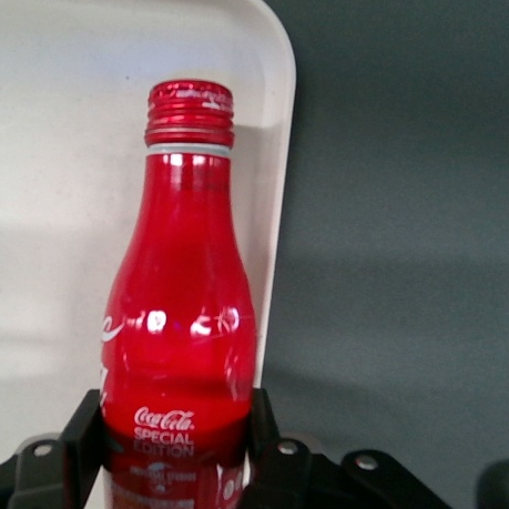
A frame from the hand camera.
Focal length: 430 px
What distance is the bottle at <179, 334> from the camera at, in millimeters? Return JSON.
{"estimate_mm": 115}
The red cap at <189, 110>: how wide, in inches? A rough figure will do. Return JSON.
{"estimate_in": 1}
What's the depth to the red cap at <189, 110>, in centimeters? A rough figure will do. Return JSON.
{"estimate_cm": 12}
